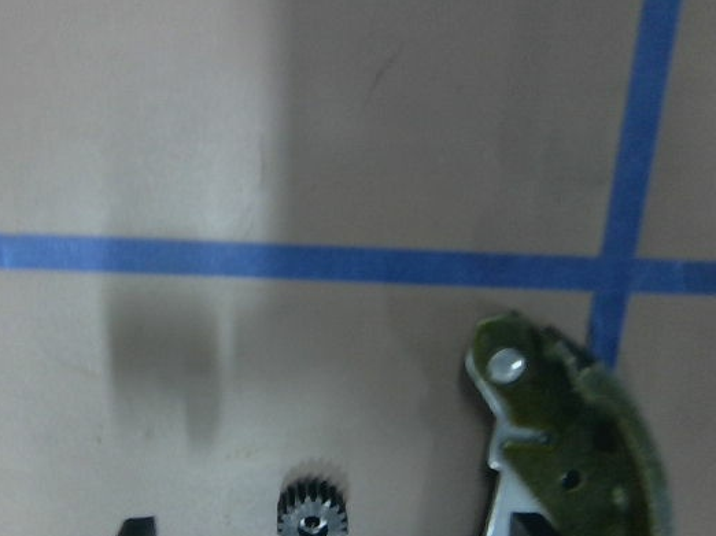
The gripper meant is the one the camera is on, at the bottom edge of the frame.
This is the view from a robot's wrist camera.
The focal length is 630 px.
<question>Current distance from fingertips to the small dark toothed bearing gear?</question>
<answer>4.7 cm</answer>
